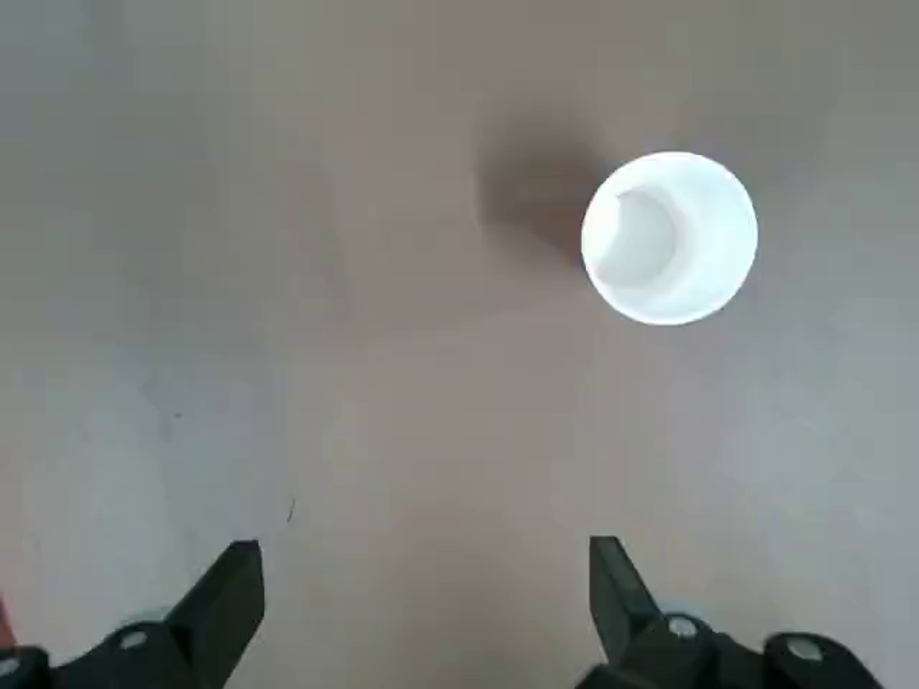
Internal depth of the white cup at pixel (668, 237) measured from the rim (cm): 8.5
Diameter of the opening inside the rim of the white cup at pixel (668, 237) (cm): 6.7
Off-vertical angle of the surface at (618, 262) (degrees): 85
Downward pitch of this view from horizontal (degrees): 79
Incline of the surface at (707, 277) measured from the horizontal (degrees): 84
